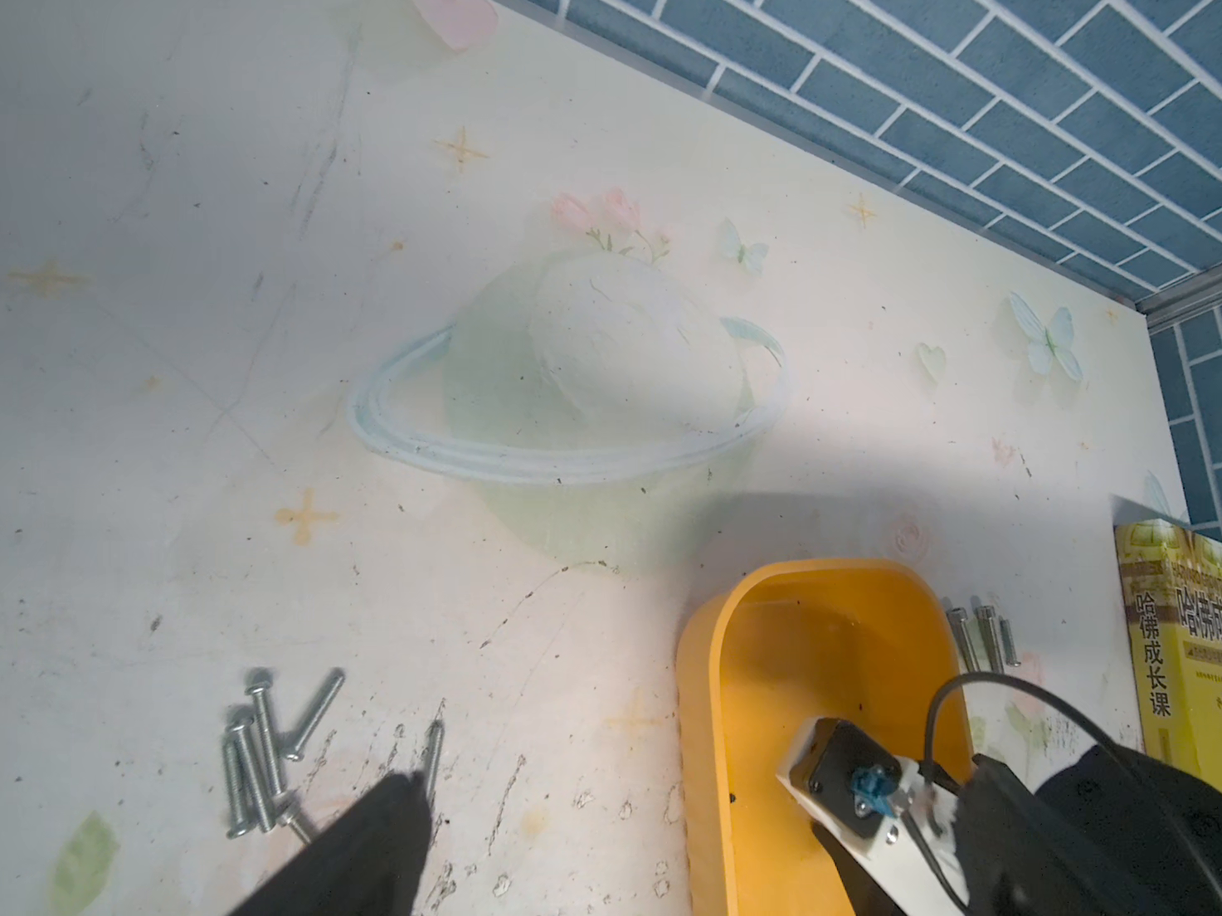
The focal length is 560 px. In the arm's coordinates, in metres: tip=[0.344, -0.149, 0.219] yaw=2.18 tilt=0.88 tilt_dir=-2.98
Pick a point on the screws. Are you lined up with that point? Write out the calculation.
Screws: at (265, 716)
Going straight down, the gripper lands at: (491, 693)
Gap right in the picture ≈ -0.090 m
Gap up in the picture ≈ -0.004 m
Picture right, in the arm's axes = (cos(yaw), sin(yaw)) = (cos(2.18), sin(2.18)) = (-0.572, 0.820)
Picture up, in the arm's axes = (-sin(yaw), cos(yaw)) = (-0.820, -0.572)
Move = gap right * picture right + gap up * picture up = -0.090 * (-0.572, 0.820) + (-0.004) * (-0.820, -0.572) = (0.055, -0.072) m
New position = tip + move = (0.344, -0.149) + (0.055, -0.072) = (0.399, -0.221) m
Length of the move = sqrt(0.055^2 + (-0.072)^2) = 0.091 m
Lined up (within 0.02 m)? 0.091 >= 0.02, so no
